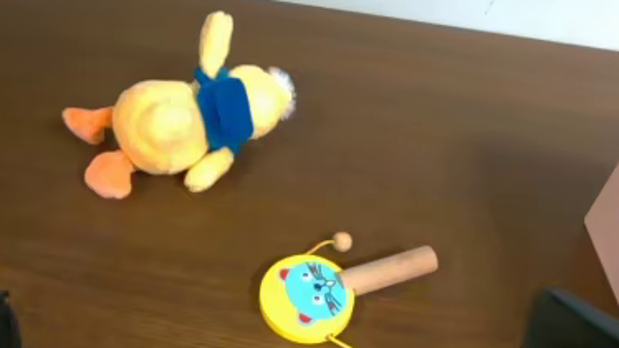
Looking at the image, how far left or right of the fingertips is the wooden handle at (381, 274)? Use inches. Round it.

Approximately 2 in right.

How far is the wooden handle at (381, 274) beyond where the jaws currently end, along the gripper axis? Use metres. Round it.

0.16 m in the pointing direction.

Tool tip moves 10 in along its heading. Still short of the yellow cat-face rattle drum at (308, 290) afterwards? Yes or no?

no

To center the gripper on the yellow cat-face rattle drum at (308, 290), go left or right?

The yellow cat-face rattle drum at (308, 290)? right.

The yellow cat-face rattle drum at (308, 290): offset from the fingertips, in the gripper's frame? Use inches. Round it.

Move 1 in right, 5 in down and 6 in forward.

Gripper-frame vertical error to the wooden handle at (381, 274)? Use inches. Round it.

The gripper's vertical error to the wooden handle at (381, 274), expressed in its own frame, is 5 in down.

